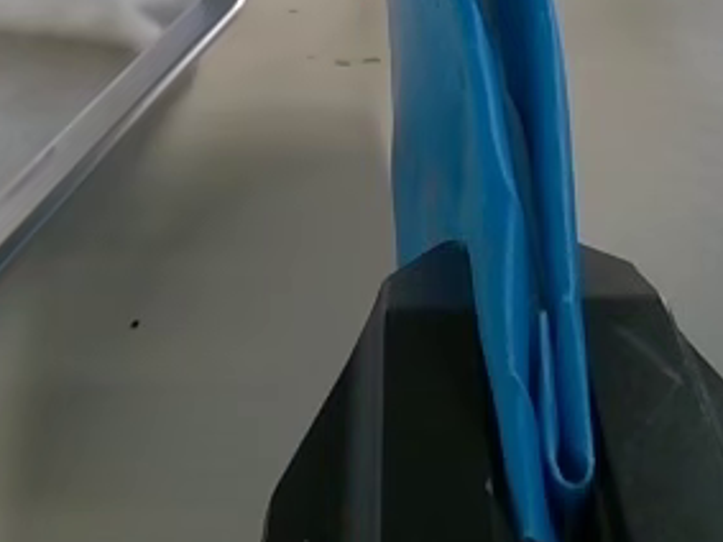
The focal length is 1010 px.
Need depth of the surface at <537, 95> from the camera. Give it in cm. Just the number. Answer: 8.1
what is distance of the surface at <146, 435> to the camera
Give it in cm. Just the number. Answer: 16.1
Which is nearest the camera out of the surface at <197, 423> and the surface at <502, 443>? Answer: surface at <502, 443>
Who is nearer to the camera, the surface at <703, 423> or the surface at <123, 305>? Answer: surface at <703, 423>
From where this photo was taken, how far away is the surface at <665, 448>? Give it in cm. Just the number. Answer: 6.4
